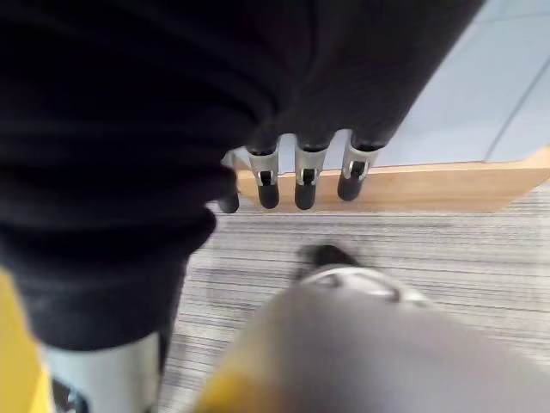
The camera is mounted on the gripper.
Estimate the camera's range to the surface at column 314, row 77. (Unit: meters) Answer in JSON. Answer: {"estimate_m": 0.076}
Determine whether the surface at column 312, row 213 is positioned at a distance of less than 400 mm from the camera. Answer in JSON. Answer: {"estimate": false}
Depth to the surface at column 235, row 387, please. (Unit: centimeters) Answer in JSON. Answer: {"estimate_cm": 13.9}
